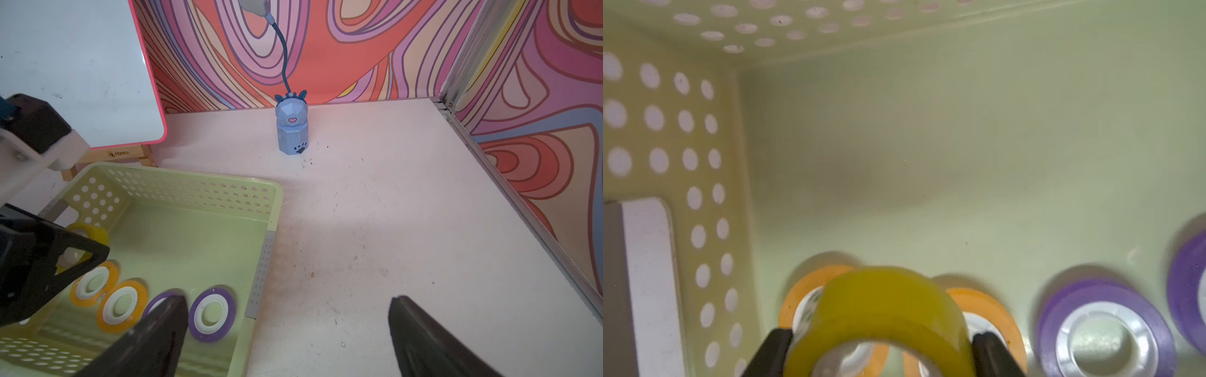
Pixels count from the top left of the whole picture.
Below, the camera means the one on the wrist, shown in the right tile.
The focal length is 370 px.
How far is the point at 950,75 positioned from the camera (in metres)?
0.170

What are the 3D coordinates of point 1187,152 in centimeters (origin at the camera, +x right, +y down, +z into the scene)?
(12.3, -1.6, 16.4)

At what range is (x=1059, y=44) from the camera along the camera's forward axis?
165 mm

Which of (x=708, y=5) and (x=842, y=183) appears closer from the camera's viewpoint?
(x=708, y=5)

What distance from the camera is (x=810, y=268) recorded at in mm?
182

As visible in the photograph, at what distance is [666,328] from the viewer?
19.4 cm

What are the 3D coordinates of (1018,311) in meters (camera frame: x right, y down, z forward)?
(0.052, 0.051, 0.176)

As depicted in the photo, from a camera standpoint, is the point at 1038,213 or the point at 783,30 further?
the point at 1038,213

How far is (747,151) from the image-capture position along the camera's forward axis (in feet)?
0.591

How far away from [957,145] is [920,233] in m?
0.043

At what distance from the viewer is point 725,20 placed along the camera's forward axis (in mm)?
131

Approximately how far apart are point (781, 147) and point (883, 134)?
0.051 meters

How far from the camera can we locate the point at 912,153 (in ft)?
0.571

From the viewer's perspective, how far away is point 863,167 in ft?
0.580

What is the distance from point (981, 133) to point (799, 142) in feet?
0.290

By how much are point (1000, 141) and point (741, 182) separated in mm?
126

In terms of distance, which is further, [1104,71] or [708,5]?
[1104,71]
